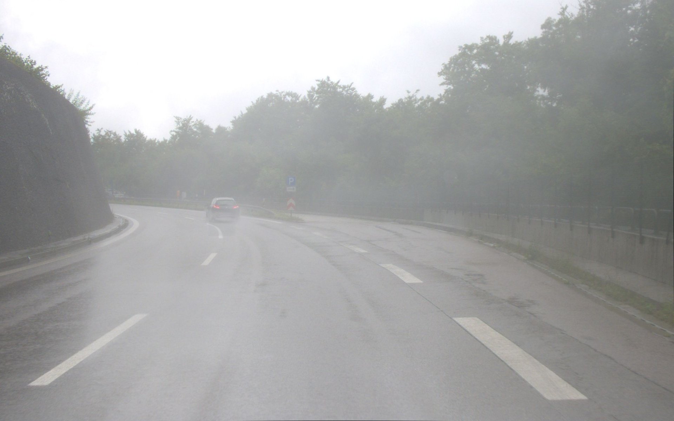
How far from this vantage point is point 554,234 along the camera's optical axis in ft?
110

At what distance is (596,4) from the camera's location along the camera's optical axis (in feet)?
231

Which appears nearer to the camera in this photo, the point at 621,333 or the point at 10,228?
the point at 621,333

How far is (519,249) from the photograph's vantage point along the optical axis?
34.1 m

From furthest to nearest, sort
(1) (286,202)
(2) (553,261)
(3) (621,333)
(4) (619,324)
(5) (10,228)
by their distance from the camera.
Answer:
(1) (286,202) → (5) (10,228) → (2) (553,261) → (4) (619,324) → (3) (621,333)

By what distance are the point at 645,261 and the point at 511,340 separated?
871 centimetres

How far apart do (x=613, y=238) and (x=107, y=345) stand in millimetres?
14386

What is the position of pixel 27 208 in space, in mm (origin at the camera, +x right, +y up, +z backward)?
(-8905, -80, -34908)

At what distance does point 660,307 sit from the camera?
15115mm

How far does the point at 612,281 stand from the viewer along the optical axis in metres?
19.7

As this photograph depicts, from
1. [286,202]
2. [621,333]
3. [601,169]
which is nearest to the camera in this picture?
[621,333]

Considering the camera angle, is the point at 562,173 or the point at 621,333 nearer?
the point at 621,333

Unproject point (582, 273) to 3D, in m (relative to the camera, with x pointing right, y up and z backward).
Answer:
(4.61, -1.25, -22.36)

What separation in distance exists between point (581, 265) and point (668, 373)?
41.6ft

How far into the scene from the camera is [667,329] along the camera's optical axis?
13373mm

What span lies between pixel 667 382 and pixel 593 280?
11024mm

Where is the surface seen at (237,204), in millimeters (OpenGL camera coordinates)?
(-5891, 110, -72649)

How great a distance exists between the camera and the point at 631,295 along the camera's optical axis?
1715 centimetres

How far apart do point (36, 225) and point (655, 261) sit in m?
21.1

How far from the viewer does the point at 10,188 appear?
109 feet

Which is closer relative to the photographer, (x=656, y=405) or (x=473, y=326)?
(x=656, y=405)

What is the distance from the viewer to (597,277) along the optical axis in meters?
20.7

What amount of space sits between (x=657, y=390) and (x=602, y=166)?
4647 centimetres
